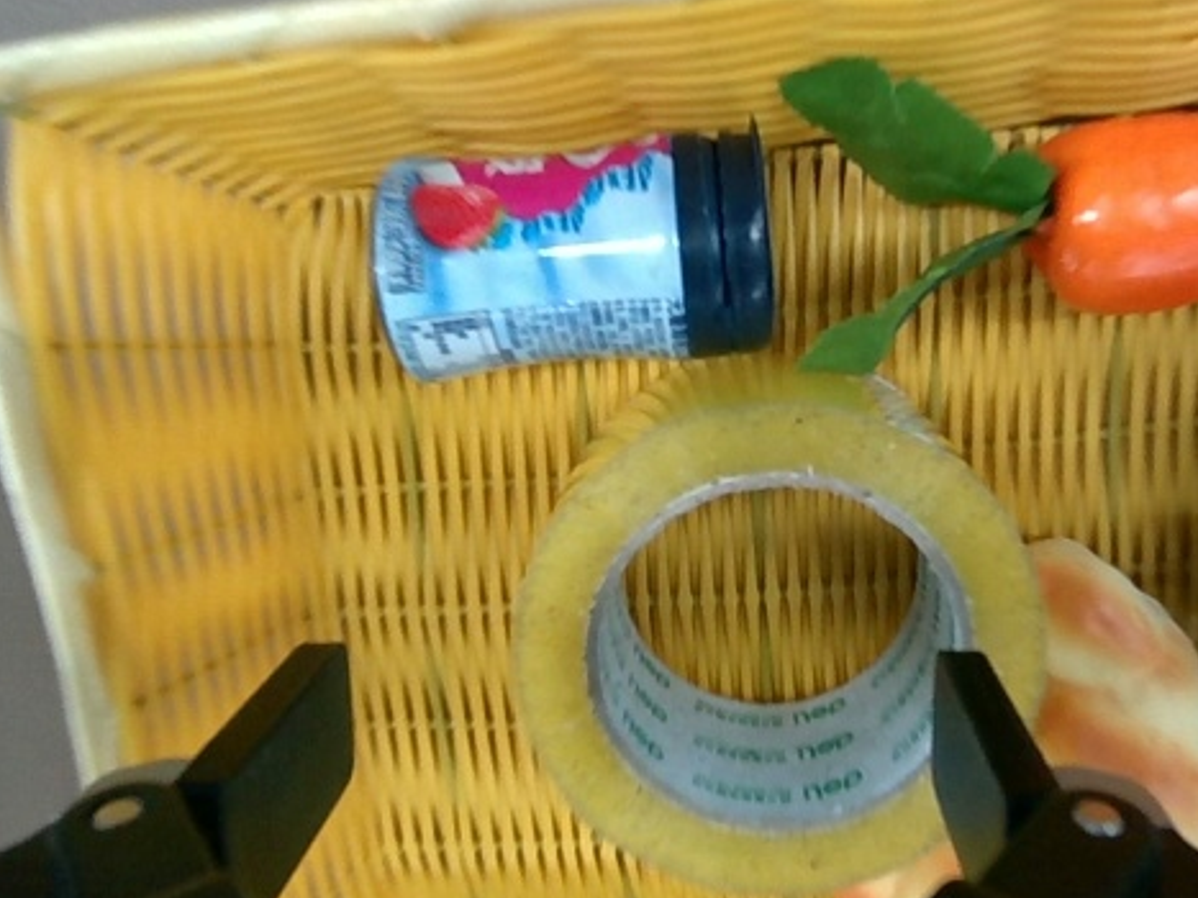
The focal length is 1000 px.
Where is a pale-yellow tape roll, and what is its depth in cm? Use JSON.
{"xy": [804, 796], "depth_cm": 22.2}
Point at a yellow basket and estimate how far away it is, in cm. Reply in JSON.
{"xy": [234, 481], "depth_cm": 23.5}
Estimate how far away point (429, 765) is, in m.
0.27
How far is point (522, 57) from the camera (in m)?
0.18
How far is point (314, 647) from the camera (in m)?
0.14
